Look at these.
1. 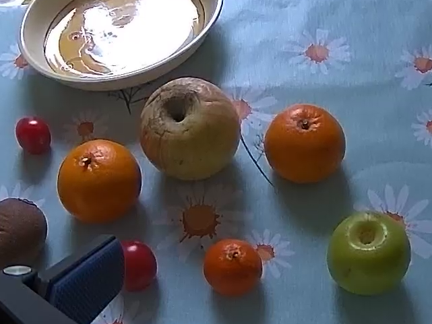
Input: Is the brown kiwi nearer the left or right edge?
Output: left
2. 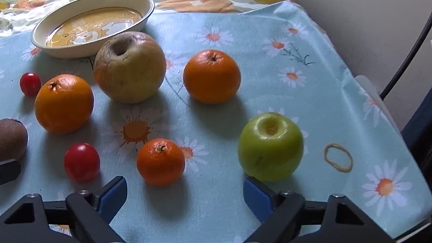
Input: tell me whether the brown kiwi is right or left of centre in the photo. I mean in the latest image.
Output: left
